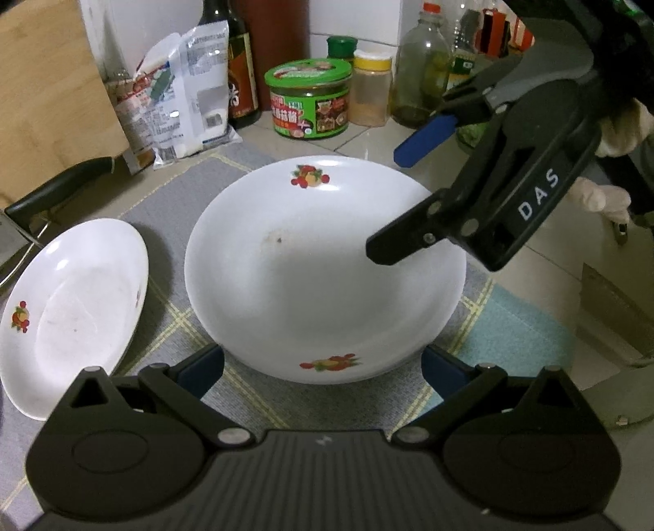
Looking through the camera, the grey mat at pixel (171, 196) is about 28 centimetres away.
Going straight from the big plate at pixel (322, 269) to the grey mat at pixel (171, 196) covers 19 centimetres.
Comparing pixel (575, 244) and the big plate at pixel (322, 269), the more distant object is pixel (575, 244).
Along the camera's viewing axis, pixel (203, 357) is 12 centimetres out.
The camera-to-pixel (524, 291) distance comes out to 21 centimetres.
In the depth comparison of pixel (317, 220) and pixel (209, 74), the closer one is pixel (317, 220).
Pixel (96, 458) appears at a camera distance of 4 centimetres.
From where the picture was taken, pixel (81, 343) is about 18 centimetres away.
